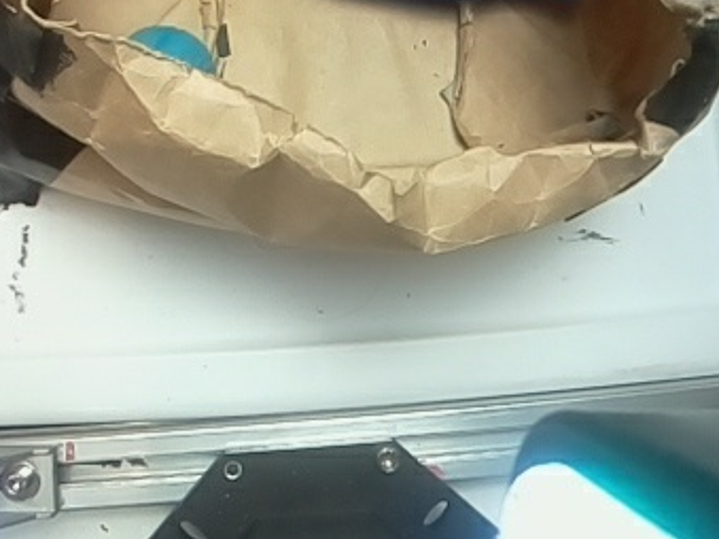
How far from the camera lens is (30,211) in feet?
0.909

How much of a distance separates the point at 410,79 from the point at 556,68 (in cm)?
6.2

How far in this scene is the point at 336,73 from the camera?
29.8cm

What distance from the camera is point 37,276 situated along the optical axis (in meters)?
0.277

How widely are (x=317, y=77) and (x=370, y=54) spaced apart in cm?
2.5

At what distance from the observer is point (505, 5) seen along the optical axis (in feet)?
1.011

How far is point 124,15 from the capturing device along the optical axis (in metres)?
0.280

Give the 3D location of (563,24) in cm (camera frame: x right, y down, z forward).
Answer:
(8.8, -10.5, 31.0)

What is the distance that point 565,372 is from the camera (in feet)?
1.037

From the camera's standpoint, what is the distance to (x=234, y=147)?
17.9 cm

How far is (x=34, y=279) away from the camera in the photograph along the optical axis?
27.7 cm

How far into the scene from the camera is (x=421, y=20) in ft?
1.002

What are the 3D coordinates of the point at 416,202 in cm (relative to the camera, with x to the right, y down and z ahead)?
(1.6, -1.8, 19.8)

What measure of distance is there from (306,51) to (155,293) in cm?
12.1

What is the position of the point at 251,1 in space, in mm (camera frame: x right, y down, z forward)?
(-44, -115, 291)
